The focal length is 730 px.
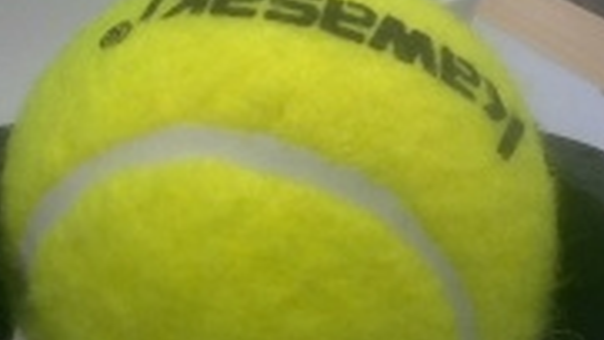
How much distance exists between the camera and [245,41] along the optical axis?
0.201 feet

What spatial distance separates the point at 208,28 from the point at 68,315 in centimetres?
2.9

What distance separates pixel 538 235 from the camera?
0.071m

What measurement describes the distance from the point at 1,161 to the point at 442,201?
4.4cm

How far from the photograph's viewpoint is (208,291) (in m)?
0.060

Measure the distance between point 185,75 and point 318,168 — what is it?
14 millimetres

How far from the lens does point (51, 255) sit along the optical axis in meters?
0.065

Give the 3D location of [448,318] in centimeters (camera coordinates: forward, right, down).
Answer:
(6.5, 1.2, 1.3)

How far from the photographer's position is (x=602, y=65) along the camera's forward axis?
428 millimetres

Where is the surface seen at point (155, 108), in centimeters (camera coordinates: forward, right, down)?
(6.0, -1.3, -0.5)

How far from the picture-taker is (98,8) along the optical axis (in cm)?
25.3

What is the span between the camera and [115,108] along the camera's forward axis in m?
0.062

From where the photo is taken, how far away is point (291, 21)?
0.206 ft

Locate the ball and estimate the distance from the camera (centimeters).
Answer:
(278, 225), 6.0 centimeters
